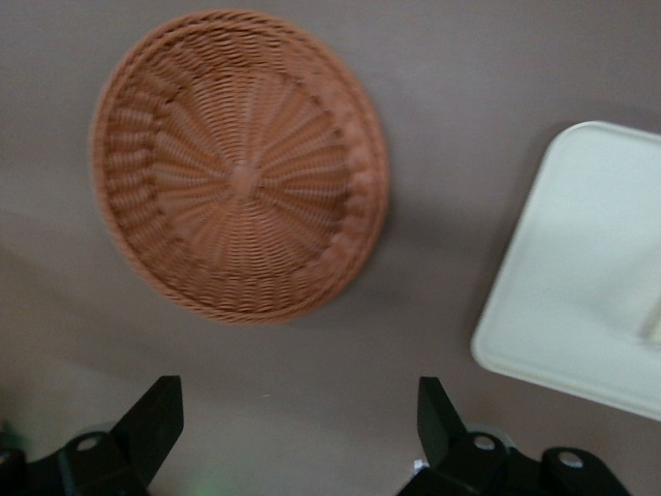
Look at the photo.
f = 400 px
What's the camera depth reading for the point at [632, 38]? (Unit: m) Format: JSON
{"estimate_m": 0.341}
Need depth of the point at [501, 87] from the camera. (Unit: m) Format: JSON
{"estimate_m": 0.368}
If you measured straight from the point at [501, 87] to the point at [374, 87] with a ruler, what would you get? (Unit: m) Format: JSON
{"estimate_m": 0.117}
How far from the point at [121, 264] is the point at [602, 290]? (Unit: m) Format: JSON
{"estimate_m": 0.542}
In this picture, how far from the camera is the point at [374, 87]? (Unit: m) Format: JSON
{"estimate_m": 0.385}
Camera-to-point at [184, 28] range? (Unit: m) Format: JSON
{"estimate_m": 0.347}
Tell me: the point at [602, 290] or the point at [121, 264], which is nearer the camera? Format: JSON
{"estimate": "point at [602, 290]"}
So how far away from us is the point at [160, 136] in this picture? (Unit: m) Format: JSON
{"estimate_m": 0.425}
